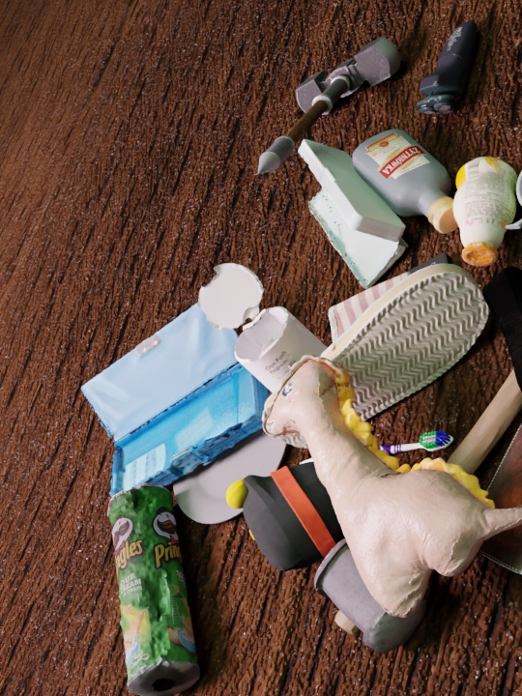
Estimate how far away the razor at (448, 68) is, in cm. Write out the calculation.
Opposite edges: (465, 21), (434, 114)
Real size across the view ~ 11.4 cm
Size in the image = sqrt((465 - 434)**2 + (114 - 21)**2) = 98 px
Focal length ~ 890 px
Distance from the camera = focal length * real size / size in the image = 890 * 11.4 / 98 = 103.5 cm
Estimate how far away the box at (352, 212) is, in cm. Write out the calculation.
Opposite edges: (298, 147), (392, 265)
Real size across the view ~ 17.5 cm
Size in the image = sqrt((392 - 298)**2 + (265 - 147)**2) = 151 px
Distance from the camera = focal length * real size / size in the image = 890 * 17.5 / 151 = 103.1 cm
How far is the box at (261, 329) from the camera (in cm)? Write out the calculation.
Opposite edges: (215, 266), (302, 357)
Real size across the view ~ 13.3 cm
Size in the image = sqrt((302 - 215)**2 + (357 - 266)**2) = 126 px
Distance from the camera = focal length * real size / size in the image = 890 * 13.3 / 126 = 93.9 cm
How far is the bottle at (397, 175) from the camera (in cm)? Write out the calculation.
Opposite edges: (365, 139), (455, 229)
Real size across the view ~ 14.0 cm
Size in the image = sqrt((455 - 365)**2 + (229 - 139)**2) = 127 px
Distance from the camera = focal length * real size / size in the image = 890 * 14.0 / 127 = 98.1 cm
